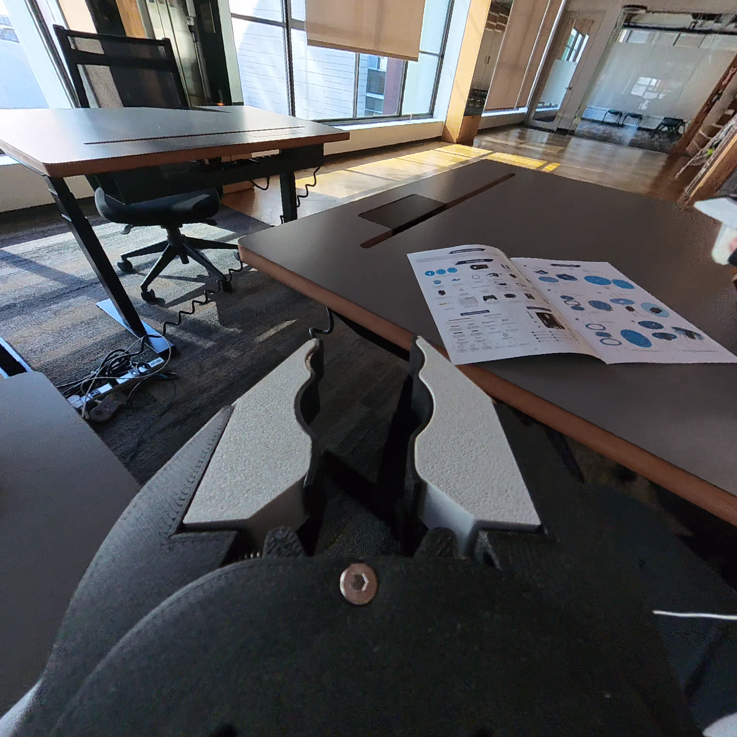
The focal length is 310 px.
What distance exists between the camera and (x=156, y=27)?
2044 mm

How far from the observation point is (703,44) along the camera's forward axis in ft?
16.329

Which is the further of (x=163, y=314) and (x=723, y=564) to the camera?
(x=163, y=314)

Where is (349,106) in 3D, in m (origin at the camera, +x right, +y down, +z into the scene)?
(-0.259, -3.634, 4.295)

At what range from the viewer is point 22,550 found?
0.256 metres

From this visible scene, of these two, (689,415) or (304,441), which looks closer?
(304,441)

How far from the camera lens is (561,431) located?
1.115 feet

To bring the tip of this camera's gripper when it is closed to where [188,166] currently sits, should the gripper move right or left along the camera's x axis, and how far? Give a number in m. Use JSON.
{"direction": "left", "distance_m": 0.654}

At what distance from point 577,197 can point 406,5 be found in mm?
5129

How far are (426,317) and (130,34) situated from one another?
2944 mm

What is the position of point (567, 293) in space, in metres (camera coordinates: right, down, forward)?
(0.329, -0.124, 0.512)

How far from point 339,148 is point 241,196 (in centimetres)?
201.2

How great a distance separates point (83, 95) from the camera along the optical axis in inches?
55.38

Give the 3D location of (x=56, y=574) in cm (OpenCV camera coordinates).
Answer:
(-24.9, 16.4, 24.7)

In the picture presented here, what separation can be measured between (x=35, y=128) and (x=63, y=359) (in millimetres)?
822

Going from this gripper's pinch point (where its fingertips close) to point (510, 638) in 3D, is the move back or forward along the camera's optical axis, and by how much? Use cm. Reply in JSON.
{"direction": "back", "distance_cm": 10.9}

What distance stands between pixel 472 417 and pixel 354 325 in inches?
16.76

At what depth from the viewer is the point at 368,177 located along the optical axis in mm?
3695

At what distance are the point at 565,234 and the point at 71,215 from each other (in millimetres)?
1557

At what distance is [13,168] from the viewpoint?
2.016m

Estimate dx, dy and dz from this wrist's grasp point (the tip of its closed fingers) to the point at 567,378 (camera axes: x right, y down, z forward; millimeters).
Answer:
(234, 26, 210)

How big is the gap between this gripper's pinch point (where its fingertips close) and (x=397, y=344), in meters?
0.271

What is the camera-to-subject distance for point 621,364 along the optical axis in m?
0.391

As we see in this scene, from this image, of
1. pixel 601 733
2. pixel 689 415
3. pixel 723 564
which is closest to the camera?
pixel 601 733

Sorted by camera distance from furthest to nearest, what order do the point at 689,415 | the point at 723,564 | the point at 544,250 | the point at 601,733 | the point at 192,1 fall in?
the point at 192,1 → the point at 723,564 → the point at 544,250 → the point at 689,415 → the point at 601,733

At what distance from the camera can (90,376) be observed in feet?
3.912

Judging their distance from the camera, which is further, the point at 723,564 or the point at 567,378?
the point at 723,564
